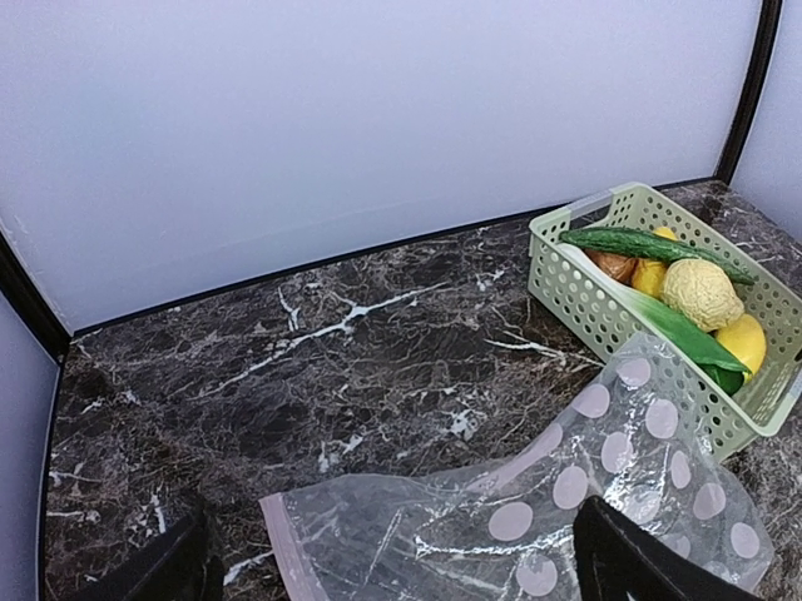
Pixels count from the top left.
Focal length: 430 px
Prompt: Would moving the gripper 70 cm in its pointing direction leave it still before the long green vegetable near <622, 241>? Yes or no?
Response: No

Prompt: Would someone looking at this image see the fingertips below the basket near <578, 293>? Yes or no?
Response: Yes.

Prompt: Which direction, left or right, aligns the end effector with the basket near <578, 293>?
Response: Right.

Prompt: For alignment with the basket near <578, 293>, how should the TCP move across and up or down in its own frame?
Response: 16.7 cm to the right, 5.5 cm down.

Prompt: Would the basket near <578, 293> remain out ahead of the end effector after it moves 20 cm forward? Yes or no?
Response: Yes

